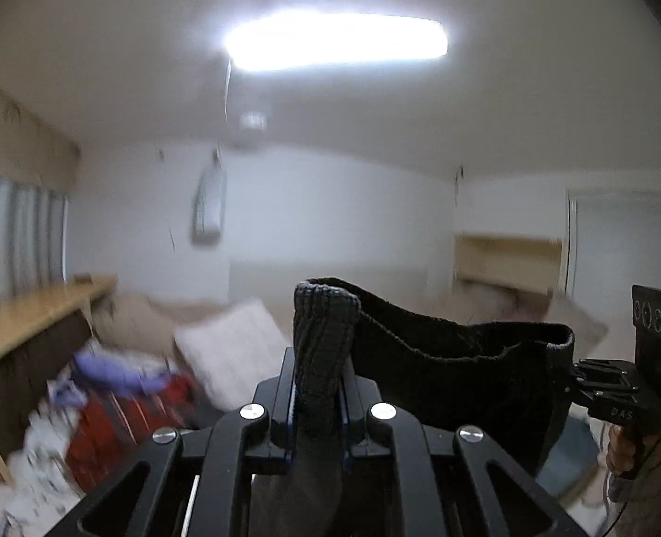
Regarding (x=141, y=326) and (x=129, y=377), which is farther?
(x=141, y=326)

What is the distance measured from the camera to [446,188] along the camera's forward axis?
174.6 centimetres

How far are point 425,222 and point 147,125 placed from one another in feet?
5.256

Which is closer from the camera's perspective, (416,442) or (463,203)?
(416,442)

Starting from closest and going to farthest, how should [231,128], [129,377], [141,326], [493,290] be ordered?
[129,377]
[141,326]
[231,128]
[493,290]

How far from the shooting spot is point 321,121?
1085 millimetres

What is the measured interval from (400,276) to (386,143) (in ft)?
2.548

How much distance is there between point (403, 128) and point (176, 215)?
110.3cm

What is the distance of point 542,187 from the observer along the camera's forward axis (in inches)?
46.24

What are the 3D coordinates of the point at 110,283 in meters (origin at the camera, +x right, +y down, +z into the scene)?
(-0.958, 0.054, 0.980)

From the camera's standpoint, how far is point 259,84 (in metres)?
0.777

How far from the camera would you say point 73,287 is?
2.439 feet

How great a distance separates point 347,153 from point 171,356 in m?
1.283

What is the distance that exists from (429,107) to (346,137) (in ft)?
1.401

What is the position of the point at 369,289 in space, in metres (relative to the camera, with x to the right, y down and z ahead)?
(0.218, 0.115, 1.600)

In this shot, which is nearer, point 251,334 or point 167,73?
point 167,73

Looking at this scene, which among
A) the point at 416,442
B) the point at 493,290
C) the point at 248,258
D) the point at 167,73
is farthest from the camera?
the point at 493,290

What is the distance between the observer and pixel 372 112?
3.281 feet

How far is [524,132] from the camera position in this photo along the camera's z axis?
1.004m

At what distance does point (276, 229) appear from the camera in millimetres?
1369

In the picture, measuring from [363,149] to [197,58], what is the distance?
3.125ft

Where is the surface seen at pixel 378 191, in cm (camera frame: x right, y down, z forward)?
(27.0, -43.5, 155.9)

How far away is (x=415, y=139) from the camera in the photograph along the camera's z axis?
48.93 inches
